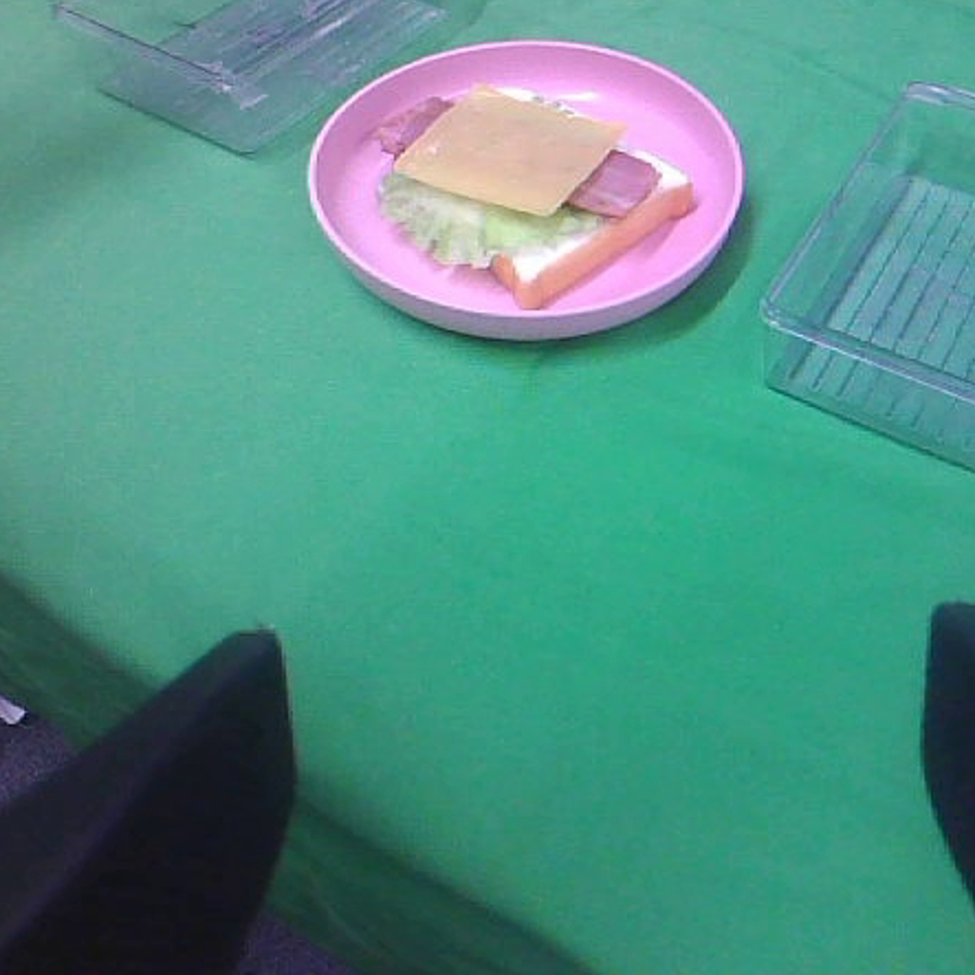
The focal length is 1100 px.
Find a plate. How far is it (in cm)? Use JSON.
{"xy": [672, 122], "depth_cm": 57.0}
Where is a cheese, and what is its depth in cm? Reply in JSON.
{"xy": [507, 150], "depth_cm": 52.3}
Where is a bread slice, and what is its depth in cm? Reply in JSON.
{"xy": [535, 276], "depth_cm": 48.4}
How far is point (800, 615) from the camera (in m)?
0.399
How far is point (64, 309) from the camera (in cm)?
49.6
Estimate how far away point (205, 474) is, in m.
0.437
